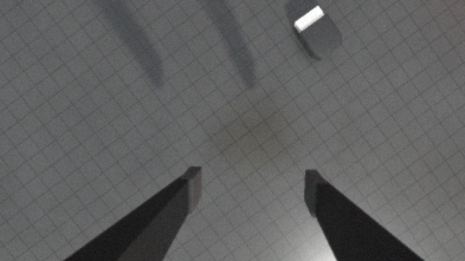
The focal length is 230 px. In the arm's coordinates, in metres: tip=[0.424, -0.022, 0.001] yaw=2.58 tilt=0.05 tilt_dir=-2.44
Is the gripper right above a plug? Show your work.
Plug: at (318, 34)
Where the gripper would land: (252, 163)
Error right in the image ≈ 0.045 m
Error up in the image ≈ 0.097 m
Image right, in the arm's axes = (cos(yaw), sin(yaw)) = (cos(2.58), sin(2.58)) = (-0.846, 0.533)
Image up, in the arm's axes = (-sin(yaw), cos(yaw)) = (-0.533, -0.846)
Move = error right × image right + error up × image up = 0.045 × (-0.846, 0.533) + 0.097 × (-0.533, -0.846) = (-0.090, -0.058) m
New position = tip + move = (0.424, -0.022) + (-0.090, -0.058) = (0.334, -0.080) m
Length of the move = √((-0.090)² + (-0.058)²) = 0.107 m
Lined up (within 0.02 m)? 0.107 ≥ 0.02, so no
